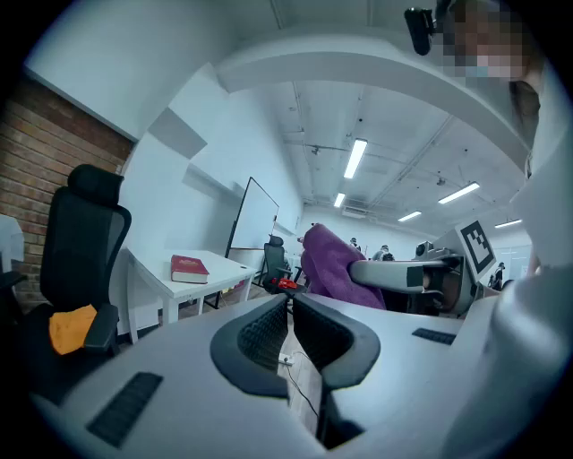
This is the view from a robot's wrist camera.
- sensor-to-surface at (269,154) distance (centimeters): 213
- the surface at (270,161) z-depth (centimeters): 226
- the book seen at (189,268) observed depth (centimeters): 55
